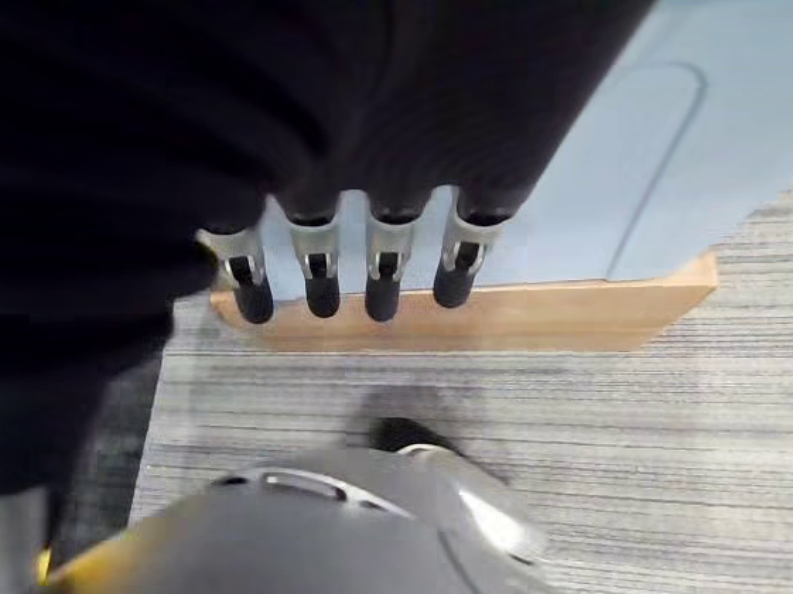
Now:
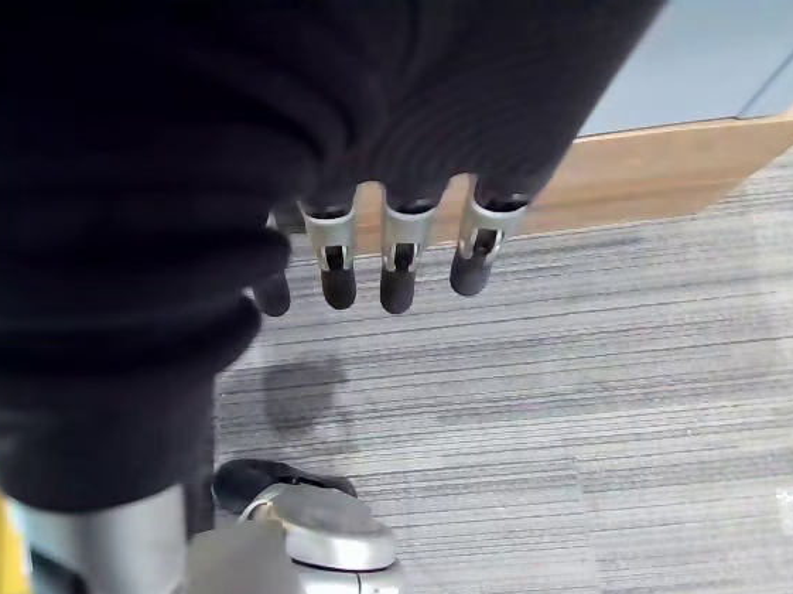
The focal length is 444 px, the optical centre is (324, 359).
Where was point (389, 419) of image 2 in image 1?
hidden
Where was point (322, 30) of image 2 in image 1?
on the gripper
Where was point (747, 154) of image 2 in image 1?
[636, 310]
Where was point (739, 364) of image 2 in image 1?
[656, 525]
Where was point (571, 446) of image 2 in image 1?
hidden
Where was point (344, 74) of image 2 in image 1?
on the gripper
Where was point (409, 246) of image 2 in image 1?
on the gripper
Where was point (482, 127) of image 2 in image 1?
on the gripper
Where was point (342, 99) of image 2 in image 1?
on the gripper
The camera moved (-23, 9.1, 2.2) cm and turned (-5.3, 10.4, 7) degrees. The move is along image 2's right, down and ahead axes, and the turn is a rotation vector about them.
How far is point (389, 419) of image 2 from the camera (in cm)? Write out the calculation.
In image 1: hidden, so can't triangulate
Estimated depth ≈ 59.0 cm
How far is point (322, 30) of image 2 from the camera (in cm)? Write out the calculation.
In image 1: it moves with the camera, so can't triangulate
Estimated depth ≈ 6.1 cm
